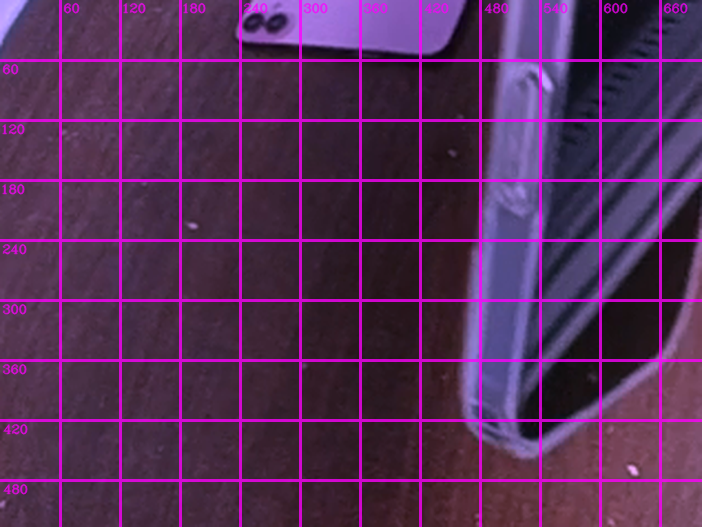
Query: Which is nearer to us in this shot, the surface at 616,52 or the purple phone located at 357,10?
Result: the surface at 616,52
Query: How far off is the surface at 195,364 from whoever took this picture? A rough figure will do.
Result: 38cm
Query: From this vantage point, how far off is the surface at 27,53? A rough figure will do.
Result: 56cm
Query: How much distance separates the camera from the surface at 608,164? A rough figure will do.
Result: 11cm
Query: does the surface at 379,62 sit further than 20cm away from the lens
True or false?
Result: true
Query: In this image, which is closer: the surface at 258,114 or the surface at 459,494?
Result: the surface at 459,494
